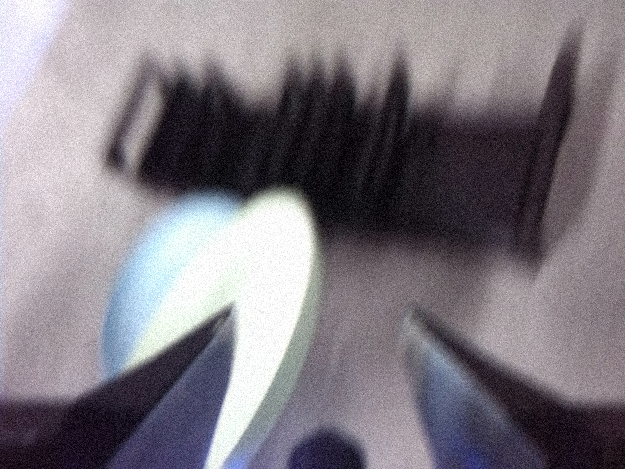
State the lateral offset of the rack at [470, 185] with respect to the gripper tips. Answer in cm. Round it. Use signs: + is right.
+12

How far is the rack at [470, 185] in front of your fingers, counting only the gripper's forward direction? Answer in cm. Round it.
22

